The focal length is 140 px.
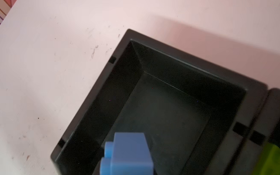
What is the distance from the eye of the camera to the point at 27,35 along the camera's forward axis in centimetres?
29.8

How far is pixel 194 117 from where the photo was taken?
18.1cm

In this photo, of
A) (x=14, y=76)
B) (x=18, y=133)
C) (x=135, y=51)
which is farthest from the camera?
(x=14, y=76)

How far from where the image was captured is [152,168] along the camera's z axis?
0.07m

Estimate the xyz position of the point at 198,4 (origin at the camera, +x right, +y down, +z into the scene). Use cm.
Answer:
(8.5, -11.6, 22.7)

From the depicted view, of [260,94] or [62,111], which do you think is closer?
[260,94]

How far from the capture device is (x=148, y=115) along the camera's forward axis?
0.634 ft

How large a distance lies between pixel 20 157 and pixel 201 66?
0.988 ft

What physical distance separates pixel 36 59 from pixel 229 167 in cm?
33.8

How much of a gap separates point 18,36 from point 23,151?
245mm

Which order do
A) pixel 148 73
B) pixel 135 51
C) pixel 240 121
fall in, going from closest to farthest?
1. pixel 240 121
2. pixel 135 51
3. pixel 148 73

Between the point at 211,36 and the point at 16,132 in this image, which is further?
the point at 16,132

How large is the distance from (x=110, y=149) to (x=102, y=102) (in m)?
0.07

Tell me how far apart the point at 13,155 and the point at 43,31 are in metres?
0.24

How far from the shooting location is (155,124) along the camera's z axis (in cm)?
18.8

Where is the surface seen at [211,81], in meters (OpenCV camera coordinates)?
(0.058, -0.004, 0.128)

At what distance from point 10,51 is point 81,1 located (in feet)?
0.65

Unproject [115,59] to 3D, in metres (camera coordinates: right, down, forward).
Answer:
(-0.026, -0.026, 0.143)

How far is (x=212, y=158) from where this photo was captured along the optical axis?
10.6 centimetres

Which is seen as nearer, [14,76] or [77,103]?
[77,103]

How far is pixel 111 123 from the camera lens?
19.5 centimetres

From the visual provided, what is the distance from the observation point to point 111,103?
169 mm

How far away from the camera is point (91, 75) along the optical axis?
0.23 m
